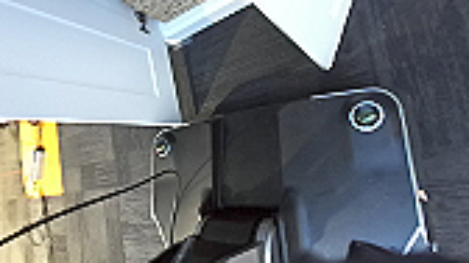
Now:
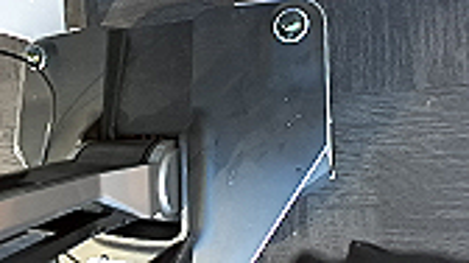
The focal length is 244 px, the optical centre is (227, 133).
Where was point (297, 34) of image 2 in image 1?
[373, 124]
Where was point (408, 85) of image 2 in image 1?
out of view
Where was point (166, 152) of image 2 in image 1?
[268, 230]
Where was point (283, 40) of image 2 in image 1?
[361, 130]
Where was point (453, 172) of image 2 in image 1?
out of view
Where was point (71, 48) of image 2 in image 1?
[185, 139]
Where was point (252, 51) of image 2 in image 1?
[333, 138]
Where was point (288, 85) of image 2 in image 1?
[371, 168]
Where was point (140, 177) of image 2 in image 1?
[254, 257]
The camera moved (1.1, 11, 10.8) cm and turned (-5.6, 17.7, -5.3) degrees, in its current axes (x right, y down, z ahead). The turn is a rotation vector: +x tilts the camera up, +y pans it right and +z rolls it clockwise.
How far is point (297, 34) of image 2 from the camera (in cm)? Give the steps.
In image 1: (373, 124)
Lens distortion: small
Without the rotation = (373, 124) rotated by (5.6, -17.7, 5.3) degrees = (286, 111)
Shift in y = 111 − 34 = 77 px
Pixels from centre = 111 − 133 = -22 px
Depth = (focal length × move down − pixels from centre × move ahead) ÷ shift = (244 × 11 − (-22) × 10.8) ÷ 77 = (2684 − (-237.6)) ÷ 77 = 2921.6 ÷ 77 = 37.9 cm
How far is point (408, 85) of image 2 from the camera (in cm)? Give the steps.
In image 1: out of view, so can't triangulate
Estimated depth ≈ 58.4 cm
